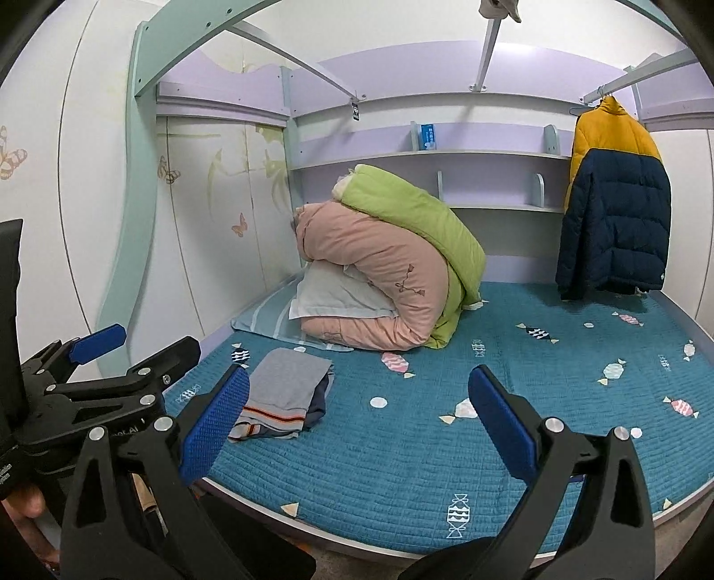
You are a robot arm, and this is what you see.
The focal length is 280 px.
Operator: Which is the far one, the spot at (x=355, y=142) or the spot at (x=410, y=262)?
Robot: The spot at (x=355, y=142) is the more distant one.
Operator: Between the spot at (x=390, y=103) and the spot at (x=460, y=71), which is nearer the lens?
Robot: The closer one is the spot at (x=460, y=71).
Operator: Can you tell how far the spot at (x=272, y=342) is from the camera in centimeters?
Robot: 94 centimeters, roughly.
